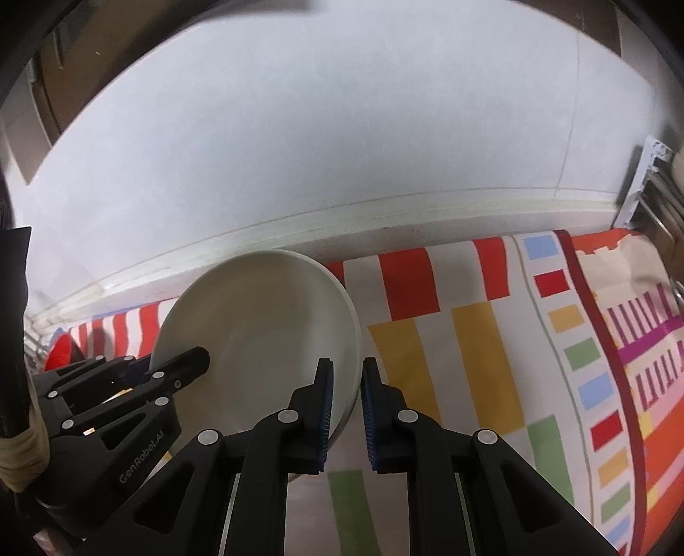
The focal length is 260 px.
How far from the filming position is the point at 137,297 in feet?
0.744

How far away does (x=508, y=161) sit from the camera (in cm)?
16.3

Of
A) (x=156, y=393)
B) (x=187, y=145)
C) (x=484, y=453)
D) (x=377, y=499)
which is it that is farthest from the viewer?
(x=187, y=145)

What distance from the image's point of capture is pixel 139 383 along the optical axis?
10.8 centimetres

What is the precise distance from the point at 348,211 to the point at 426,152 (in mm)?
75

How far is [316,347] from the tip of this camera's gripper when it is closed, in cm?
2.3

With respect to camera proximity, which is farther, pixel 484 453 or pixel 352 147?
pixel 352 147

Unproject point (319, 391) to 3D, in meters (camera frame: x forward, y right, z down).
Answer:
(0.091, -0.010, 0.035)

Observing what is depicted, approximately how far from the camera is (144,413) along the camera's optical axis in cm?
7.5

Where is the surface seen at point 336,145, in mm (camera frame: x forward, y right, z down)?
(156, -7, -99)

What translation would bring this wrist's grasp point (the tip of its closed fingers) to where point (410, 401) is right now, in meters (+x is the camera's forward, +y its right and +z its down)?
(0.022, 0.039, 0.030)

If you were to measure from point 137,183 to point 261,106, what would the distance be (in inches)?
4.76

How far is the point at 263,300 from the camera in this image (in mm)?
149

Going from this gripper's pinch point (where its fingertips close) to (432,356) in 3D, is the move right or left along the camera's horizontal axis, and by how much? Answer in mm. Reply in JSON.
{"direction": "right", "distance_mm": 57}

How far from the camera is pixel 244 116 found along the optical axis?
0.429 feet

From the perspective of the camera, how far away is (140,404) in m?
0.086

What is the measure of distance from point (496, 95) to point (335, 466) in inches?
10.43

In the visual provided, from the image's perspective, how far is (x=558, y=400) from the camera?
126 mm

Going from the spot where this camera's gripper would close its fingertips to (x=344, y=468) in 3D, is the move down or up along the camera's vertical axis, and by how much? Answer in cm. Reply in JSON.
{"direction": "down", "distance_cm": 6.7}

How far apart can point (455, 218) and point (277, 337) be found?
15.9cm

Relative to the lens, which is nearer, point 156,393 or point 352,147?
point 156,393

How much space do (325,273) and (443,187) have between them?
12.8cm

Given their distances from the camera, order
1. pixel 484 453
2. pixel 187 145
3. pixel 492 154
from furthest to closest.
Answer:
1. pixel 492 154
2. pixel 187 145
3. pixel 484 453

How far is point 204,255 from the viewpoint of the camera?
213mm

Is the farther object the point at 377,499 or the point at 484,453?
the point at 377,499

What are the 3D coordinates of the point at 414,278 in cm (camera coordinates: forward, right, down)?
(19.3, 5.1, -1.2)

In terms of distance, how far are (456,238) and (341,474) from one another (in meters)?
0.192
